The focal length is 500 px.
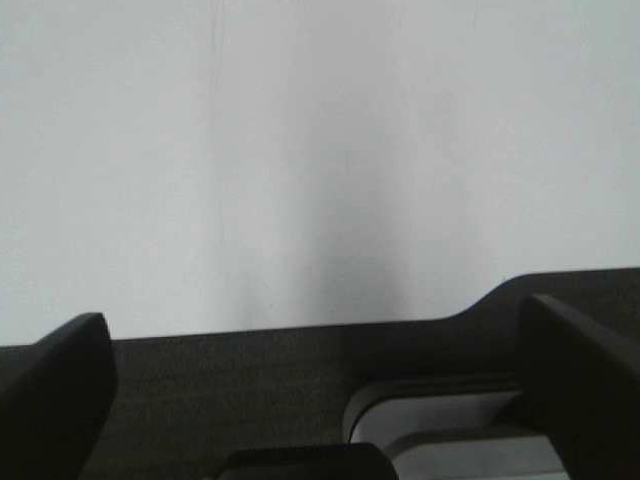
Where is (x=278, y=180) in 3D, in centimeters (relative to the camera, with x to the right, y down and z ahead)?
(-2.6, -3.8, 31.9)

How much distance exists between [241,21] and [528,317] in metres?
0.286

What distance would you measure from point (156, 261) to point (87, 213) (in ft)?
0.173

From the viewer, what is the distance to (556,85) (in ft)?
1.070

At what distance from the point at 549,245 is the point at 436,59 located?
0.460 ft

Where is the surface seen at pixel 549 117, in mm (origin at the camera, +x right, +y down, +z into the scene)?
(148, -80, 325)

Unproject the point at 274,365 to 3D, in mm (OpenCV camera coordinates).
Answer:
(-86, 238, 964)

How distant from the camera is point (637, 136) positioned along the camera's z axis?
32.7cm

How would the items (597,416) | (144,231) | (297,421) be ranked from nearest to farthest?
1. (597,416)
2. (144,231)
3. (297,421)

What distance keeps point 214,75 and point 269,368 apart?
0.729 m

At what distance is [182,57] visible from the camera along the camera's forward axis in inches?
12.85

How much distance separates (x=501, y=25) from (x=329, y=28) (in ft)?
0.374

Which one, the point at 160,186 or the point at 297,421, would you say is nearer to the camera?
the point at 160,186

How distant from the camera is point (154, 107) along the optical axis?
1.058 feet

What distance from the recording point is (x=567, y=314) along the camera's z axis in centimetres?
10.7

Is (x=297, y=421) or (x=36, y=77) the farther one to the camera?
(x=297, y=421)

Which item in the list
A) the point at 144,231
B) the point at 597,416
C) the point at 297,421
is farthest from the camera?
the point at 297,421

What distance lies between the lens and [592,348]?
94 millimetres

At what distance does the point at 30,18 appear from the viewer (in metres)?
0.327

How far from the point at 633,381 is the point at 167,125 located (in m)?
0.297

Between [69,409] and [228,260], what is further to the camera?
[228,260]

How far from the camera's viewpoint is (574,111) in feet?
1.067

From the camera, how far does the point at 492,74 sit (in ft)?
1.075
